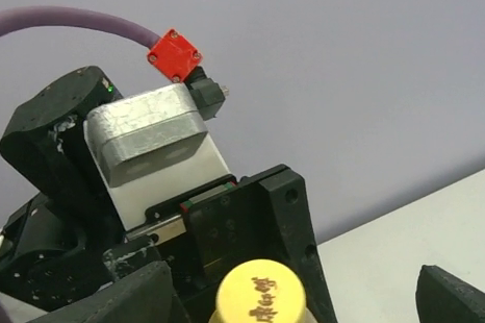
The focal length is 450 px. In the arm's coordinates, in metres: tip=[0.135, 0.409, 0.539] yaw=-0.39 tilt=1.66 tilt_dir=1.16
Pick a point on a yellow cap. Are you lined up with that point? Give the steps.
Yellow cap: pixel (260, 297)
Going straight down, the gripper lands at: (296, 281)
Error right in the picture ≈ -0.012 m
Error up in the picture ≈ -0.006 m
Picture right, in the arm's axes = (cos(yaw), sin(yaw)) = (cos(-0.39), sin(-0.39)) = (0.925, -0.380)
Picture up, in the arm's axes = (-sin(yaw), cos(yaw)) = (0.380, 0.925)
Move = error right × picture right + error up × picture up = -0.012 × (0.925, -0.380) + (-0.006) × (0.380, 0.925) = (-0.013, -0.001) m
Goal = tip + move = (0.135, 0.409) + (-0.013, -0.001) = (0.122, 0.408) m
Length of the move = √((-0.013)² + (-0.001)²) = 0.013 m
Lined up (within 0.02 m)? 0.013 < 0.02, so yes
